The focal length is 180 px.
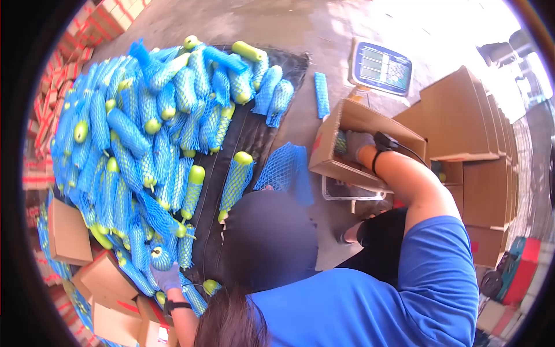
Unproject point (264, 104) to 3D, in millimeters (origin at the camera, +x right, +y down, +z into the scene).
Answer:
(-116, -292, 665)

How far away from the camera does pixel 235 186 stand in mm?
632

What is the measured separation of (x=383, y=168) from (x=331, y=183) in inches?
11.55

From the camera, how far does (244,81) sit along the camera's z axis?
0.605 metres

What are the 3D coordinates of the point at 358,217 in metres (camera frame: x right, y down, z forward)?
(0.291, 0.181, 0.736)

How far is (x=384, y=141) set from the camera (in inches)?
16.29

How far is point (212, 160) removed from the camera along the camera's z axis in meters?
0.685

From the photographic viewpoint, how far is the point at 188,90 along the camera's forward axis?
0.499m

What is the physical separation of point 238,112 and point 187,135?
0.243 m

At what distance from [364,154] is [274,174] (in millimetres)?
350

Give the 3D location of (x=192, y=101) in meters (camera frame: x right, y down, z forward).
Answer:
(-0.348, -0.263, 0.501)

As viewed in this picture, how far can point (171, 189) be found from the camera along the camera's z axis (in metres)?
0.566

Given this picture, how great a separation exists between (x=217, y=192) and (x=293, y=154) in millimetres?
352

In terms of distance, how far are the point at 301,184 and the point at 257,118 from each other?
1.092 feet

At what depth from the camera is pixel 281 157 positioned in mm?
699

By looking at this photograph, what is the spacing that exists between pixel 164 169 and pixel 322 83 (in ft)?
2.503

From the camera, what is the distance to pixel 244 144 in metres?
0.698

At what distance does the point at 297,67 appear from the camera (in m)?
0.740
